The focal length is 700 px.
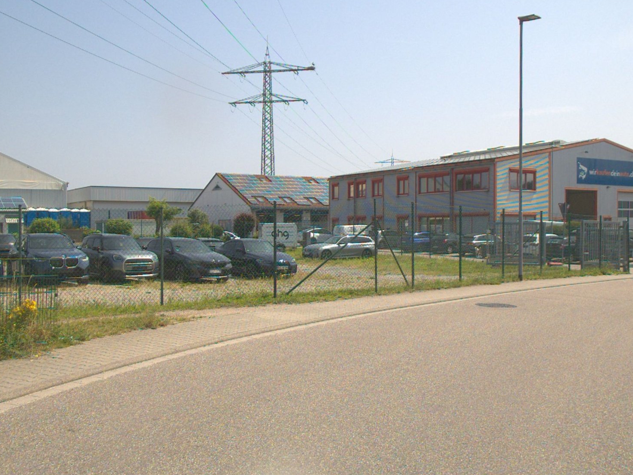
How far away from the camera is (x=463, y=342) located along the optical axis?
387 inches

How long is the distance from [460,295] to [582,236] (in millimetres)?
10896

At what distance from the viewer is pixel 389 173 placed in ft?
206

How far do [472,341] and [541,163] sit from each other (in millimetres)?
47991

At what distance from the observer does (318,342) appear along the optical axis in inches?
378

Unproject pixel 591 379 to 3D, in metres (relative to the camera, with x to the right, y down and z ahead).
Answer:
(3.01, 1.48, 7.67)

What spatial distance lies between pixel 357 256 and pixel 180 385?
3431 centimetres

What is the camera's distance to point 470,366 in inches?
322

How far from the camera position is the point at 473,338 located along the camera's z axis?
406 inches

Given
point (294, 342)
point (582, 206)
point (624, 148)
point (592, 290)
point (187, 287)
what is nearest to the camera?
point (294, 342)

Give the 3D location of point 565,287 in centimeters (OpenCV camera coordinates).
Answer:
(697, 133, 1958)

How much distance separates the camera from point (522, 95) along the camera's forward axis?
21.4 meters

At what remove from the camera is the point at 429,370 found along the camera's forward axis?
7881 millimetres

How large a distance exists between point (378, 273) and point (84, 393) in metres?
24.9

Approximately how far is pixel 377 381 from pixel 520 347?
3.23m

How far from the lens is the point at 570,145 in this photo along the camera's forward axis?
56.8 m

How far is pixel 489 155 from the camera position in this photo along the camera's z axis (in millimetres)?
58521

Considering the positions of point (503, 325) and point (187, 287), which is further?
point (187, 287)

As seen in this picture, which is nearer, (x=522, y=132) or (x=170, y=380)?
(x=170, y=380)

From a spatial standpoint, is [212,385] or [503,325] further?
[503,325]

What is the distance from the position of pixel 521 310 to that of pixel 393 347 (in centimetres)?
550

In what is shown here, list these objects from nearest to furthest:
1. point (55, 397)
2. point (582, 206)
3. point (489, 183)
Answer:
point (55, 397)
point (489, 183)
point (582, 206)

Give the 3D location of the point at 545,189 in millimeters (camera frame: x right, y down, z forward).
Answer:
(18163, -3617, 55410)
